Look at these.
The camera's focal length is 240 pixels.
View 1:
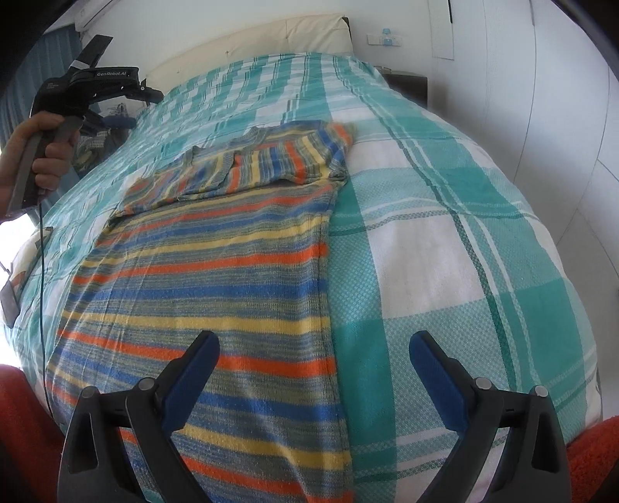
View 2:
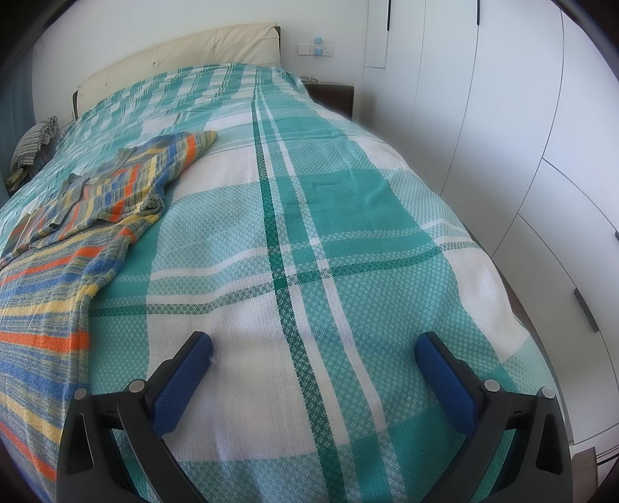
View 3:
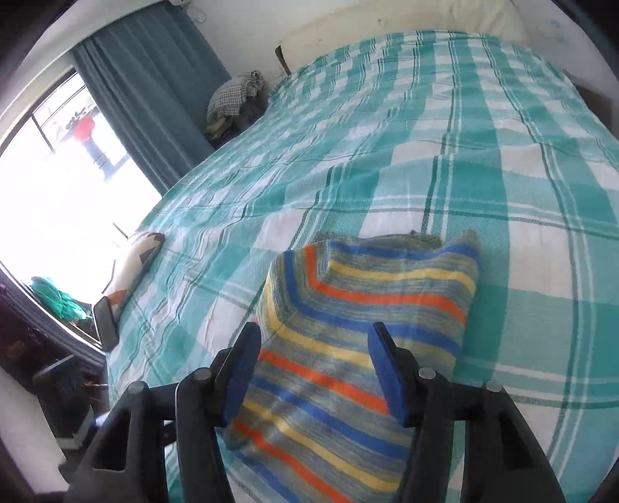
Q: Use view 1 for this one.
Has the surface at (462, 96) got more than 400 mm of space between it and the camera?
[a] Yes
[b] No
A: [a] Yes
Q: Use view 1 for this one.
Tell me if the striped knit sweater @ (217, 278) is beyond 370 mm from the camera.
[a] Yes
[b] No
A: [b] No
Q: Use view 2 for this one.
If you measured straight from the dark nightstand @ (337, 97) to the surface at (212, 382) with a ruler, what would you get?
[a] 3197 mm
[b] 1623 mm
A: [b] 1623 mm
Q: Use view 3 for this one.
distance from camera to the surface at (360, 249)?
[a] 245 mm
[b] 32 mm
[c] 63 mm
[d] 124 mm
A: [a] 245 mm
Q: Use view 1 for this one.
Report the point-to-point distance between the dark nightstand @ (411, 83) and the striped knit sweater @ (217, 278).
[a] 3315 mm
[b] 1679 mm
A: [b] 1679 mm
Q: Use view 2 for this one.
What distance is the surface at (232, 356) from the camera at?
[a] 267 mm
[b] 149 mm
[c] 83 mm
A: [c] 83 mm
